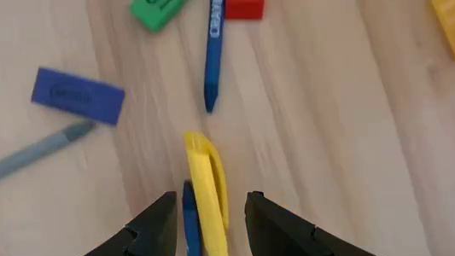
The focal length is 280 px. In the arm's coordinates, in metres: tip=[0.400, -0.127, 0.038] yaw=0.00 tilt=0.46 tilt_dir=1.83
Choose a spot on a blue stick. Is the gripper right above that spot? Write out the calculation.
Blue stick: pixel (192, 243)
Going straight down, the gripper lands at: (216, 198)
Offset right in the image ≈ -0.012 m
Offset up in the image ≈ -0.023 m
Image right, in the arm's axes = (cos(yaw), sin(yaw)) = (cos(0.00), sin(0.00)) = (1.000, 0.000)
Image up, in the arm's axes = (-sin(yaw), cos(yaw)) = (0.000, 1.000)
Move = offset right * image right + offset up * image up = -0.012 * (1.000, 0.000) + (-0.023) * (0.000, 1.000) = (-0.012, -0.023) m
Goal = tip + move = (0.400, -0.127) + (-0.012, -0.023) = (0.388, -0.150) m
Distance to move = sqrt((-0.012)^2 + (-0.023)^2) = 0.026 m
Lined up (within 0.02 m)? 0.026 >= 0.02, so no
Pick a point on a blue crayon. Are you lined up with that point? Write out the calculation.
Blue crayon: pixel (212, 55)
Going straight down, the gripper lands at: (216, 198)
Offset right in the image ≈ -0.001 m
Offset up in the image ≈ 0.072 m
Image right, in the arm's axes = (cos(yaw), sin(yaw)) = (cos(0.00), sin(0.00)) = (1.000, 0.000)
Image up, in the arm's axes = (-sin(yaw), cos(yaw)) = (0.000, 1.000)
Move = offset right * image right + offset up * image up = -0.001 * (1.000, 0.000) + 0.072 * (0.000, 1.000) = (-0.001, 0.072) m
Goal = tip + move = (0.400, -0.127) + (-0.001, 0.072) = (0.399, -0.055) m
Distance to move = sqrt((-0.001)^2 + 0.072^2) = 0.072 m
Lined up (within 0.02 m)? 0.072 >= 0.02, so no
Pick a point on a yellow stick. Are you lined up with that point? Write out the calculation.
Yellow stick: pixel (207, 196)
Going straight down, the gripper lands at: (216, 198)
Offset right in the image ≈ -0.004 m
Offset up in the image ≈ 0.000 m
Image right, in the arm's axes = (cos(yaw), sin(yaw)) = (cos(0.00), sin(0.00)) = (1.000, 0.000)
Image up, in the arm's axes = (-sin(yaw), cos(yaw)) = (0.000, 1.000)
Move = offset right * image right + offset up * image up = -0.004 * (1.000, 0.000) + 0.000 * (0.000, 1.000) = (-0.004, 0.000) m
Goal = tip + move = (0.400, -0.127) + (-0.004, 0.000) = (0.396, -0.127) m
Distance to move = sqrt((-0.004)^2 + 0.000^2) = 0.004 m
Lined up (within 0.02 m)? 0.004 < 0.02, so yes
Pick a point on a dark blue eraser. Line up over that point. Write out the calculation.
Dark blue eraser: pixel (78, 95)
Going straight down, the gripper lands at: (216, 198)
Offset right in the image ≈ -0.076 m
Offset up in the image ≈ 0.055 m
Image right, in the arm's axes = (cos(yaw), sin(yaw)) = (cos(0.00), sin(0.00)) = (1.000, 0.000)
Image up, in the arm's axes = (-sin(yaw), cos(yaw)) = (0.000, 1.000)
Move = offset right * image right + offset up * image up = -0.076 * (1.000, 0.000) + 0.055 * (0.000, 1.000) = (-0.076, 0.055) m
Goal = tip + move = (0.400, -0.127) + (-0.076, 0.055) = (0.324, -0.072) m
Distance to move = sqrt((-0.076)^2 + 0.055^2) = 0.094 m
Lined up before the move (within 0.02 m)? 0.094 >= 0.02, so no
